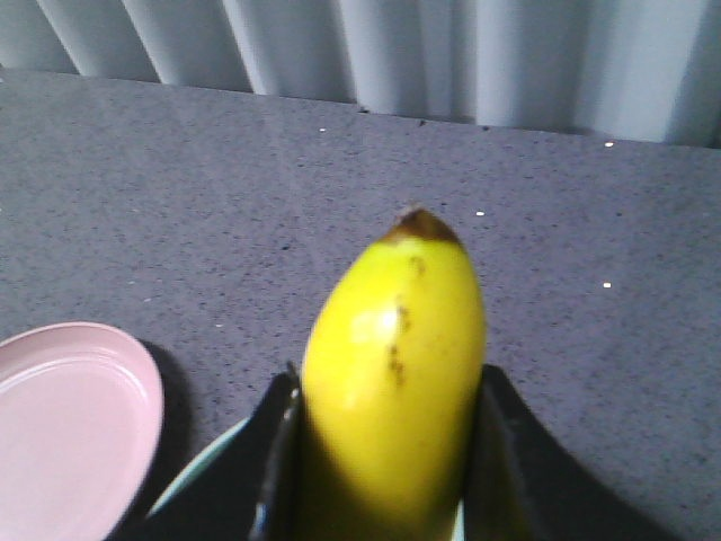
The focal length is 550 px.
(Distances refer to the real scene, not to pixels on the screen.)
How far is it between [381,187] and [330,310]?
1.319ft

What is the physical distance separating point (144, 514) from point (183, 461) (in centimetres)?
3.5

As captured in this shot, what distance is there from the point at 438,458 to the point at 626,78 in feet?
1.533

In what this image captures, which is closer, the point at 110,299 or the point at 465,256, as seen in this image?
the point at 465,256

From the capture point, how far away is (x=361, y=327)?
3.57 inches

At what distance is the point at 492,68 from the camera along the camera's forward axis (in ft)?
1.597

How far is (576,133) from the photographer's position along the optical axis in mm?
522

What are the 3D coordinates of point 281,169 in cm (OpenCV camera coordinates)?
(-8.2, -8.7, 53.6)

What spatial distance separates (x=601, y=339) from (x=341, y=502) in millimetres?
326

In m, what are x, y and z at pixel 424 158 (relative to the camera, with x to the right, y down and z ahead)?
(0.055, -0.093, 0.511)

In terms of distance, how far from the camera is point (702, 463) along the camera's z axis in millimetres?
302

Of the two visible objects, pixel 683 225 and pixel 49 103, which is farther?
pixel 49 103

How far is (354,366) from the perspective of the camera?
8.9 cm

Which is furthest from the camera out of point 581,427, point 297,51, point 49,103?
point 49,103

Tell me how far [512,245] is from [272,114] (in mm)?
314

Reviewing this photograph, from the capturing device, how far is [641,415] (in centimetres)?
32.4

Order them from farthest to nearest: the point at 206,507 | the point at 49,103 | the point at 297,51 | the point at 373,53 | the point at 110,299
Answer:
the point at 49,103 > the point at 297,51 > the point at 373,53 > the point at 110,299 > the point at 206,507

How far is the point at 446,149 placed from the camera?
514 millimetres

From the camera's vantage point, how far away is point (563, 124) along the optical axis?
52.1 cm

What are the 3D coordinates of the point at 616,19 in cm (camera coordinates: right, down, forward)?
(19.6, -18.6, 43.3)

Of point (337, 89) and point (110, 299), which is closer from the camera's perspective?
point (110, 299)

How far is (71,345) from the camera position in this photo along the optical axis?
0.410 metres

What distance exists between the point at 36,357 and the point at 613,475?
39.5 centimetres
